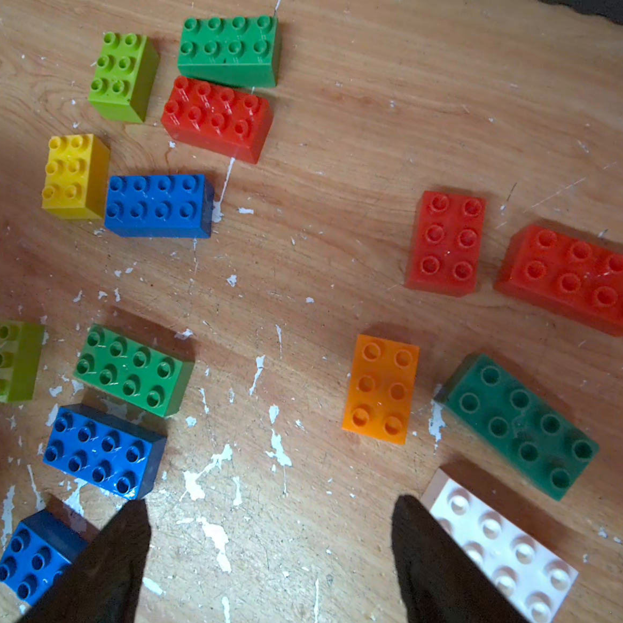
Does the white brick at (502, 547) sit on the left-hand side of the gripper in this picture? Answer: No
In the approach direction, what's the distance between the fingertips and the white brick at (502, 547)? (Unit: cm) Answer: 4.3 cm
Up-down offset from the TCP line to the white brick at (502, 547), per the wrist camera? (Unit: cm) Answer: Down by 7.8 cm
